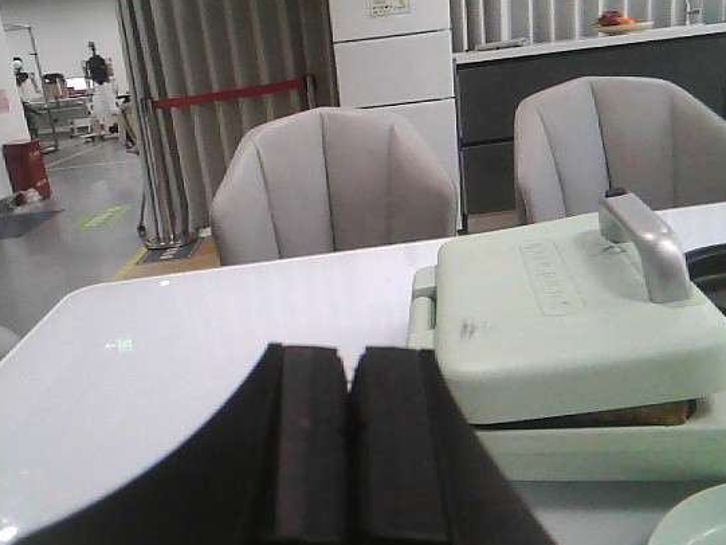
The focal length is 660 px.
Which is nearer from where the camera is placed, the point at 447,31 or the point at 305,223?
the point at 305,223

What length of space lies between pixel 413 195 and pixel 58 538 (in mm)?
1234

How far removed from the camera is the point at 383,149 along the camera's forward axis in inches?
51.78

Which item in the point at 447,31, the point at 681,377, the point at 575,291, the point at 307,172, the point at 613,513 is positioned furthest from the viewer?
the point at 447,31

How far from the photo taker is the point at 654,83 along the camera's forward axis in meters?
1.36

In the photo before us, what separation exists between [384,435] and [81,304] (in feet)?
2.68

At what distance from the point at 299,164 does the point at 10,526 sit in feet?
3.23

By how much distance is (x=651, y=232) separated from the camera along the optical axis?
397 millimetres

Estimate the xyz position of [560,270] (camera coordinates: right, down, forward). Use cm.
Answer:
(13.8, -0.2, 46.4)

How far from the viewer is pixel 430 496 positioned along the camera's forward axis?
7.8 centimetres

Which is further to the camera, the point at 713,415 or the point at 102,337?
the point at 102,337

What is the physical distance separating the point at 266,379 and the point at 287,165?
1.25 meters

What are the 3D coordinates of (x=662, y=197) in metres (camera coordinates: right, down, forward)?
(0.607, -0.152, 1.350)

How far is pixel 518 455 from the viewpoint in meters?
0.37

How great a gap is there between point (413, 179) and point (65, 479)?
917mm

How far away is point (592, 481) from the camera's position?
0.41 metres

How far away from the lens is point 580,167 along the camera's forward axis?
135.0 centimetres

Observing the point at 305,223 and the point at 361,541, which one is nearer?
the point at 361,541

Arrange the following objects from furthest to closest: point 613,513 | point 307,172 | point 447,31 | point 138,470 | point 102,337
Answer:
point 447,31
point 307,172
point 102,337
point 138,470
point 613,513

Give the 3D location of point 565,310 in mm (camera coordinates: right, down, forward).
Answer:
(124, 23, 407)

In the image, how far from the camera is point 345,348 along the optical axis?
63.8 cm

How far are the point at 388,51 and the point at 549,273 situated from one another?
2.79 m

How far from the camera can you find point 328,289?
31.44 inches
